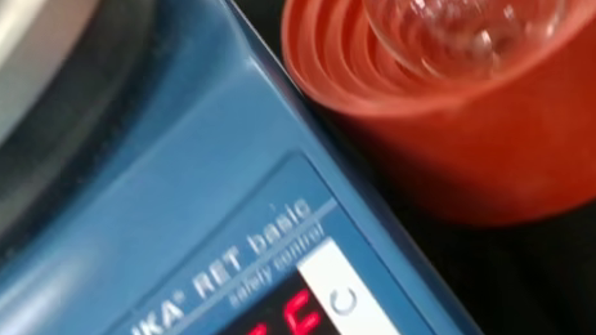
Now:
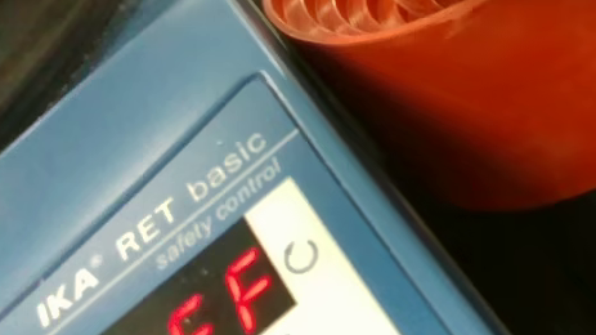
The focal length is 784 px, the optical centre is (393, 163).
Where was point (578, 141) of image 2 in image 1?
[541, 184]
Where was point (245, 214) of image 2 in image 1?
[297, 266]
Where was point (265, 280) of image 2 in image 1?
[316, 316]
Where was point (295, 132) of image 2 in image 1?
[332, 200]
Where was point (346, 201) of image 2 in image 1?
[375, 260]
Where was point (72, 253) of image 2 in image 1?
[158, 289]
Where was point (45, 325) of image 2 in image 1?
out of view
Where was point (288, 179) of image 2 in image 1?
[330, 240]
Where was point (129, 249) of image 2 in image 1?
[205, 288]
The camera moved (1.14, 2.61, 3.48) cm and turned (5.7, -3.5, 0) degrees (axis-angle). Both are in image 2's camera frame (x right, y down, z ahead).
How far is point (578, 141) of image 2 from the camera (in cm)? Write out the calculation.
Same point in image 1: (541, 184)
Lens distortion: small
Without the rotation = (541, 184) rotated by (-5.7, 3.5, 0) degrees = (593, 263)
Shift in y = 263 - 141 = 122 px
Pixels from centre = 263 - 163 = 100 px
Depth = (focal length × move down - pixels from centre × move ahead) / shift = (784 × 2.61 - 100 × 3.48) / 122 = (2046.24 - 348) / 122 = 1698.24 / 122 = 13.9 cm
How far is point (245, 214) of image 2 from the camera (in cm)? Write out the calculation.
Same point in image 1: (297, 266)
Lens distortion: small
Without the rotation = (297, 266) rotated by (-5.7, 3.5, 0) degrees = (344, 346)
Shift in y = 346 - 214 = 132 px
Pixels from centre = 346 - 163 = 183 px
Depth = (focal length × move down - pixels from centre × move ahead) / shift = (784 × 2.61 - 183 × 3.48) / 132 = (2046.24 - 636.84) / 132 = 1409.4 / 132 = 10.7 cm
